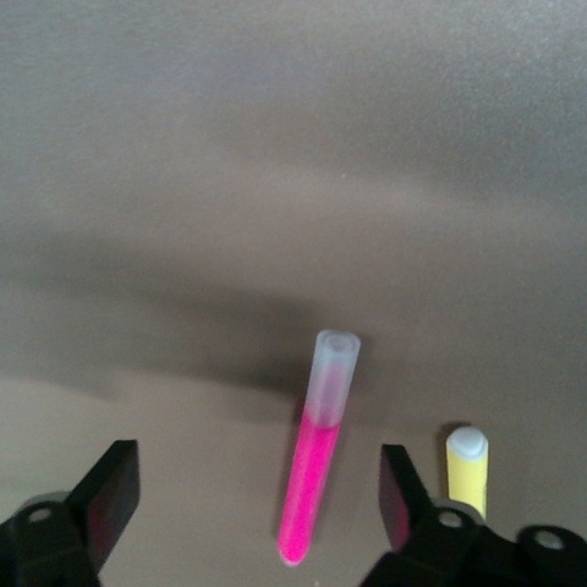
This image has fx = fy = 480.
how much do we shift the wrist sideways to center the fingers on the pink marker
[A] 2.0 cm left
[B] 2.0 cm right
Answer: B
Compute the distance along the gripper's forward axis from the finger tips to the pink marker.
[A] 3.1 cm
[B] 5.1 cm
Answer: A
